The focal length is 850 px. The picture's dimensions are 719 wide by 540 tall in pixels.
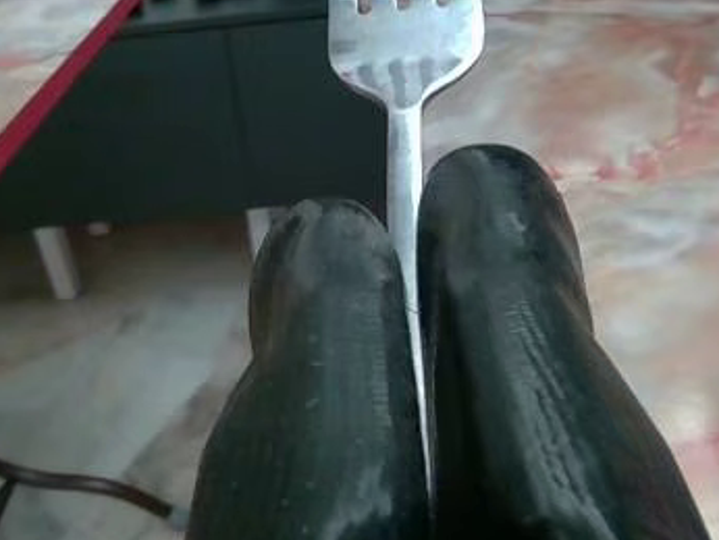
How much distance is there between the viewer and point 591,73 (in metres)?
0.462

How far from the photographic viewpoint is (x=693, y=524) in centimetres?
6.3

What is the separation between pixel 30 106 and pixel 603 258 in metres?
0.369

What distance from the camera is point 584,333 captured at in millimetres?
72

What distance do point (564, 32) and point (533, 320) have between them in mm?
500

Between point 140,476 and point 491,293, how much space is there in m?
1.173

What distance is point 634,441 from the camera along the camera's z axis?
0.208 ft

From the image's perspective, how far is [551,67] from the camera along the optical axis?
47.3cm

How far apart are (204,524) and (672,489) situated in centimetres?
3.4

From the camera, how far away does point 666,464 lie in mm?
64

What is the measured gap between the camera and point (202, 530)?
6.4cm

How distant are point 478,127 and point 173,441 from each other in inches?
36.75

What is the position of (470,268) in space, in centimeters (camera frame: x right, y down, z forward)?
(1.0, 0.0, 7.9)

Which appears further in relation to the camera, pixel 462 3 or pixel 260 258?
pixel 462 3

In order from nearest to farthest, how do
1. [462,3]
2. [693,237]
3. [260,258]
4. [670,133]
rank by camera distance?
1. [260,258]
2. [462,3]
3. [693,237]
4. [670,133]

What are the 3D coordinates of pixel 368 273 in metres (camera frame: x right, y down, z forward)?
(0.001, 0.000, 0.083)

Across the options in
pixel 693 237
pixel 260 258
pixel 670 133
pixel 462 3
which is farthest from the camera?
pixel 670 133

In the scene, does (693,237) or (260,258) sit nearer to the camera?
(260,258)

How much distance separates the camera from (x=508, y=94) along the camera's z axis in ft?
1.454

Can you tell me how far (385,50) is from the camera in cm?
12.0

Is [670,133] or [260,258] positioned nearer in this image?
[260,258]

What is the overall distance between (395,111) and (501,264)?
42mm

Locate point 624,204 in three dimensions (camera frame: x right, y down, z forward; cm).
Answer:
(10.4, -2.6, 33.2)
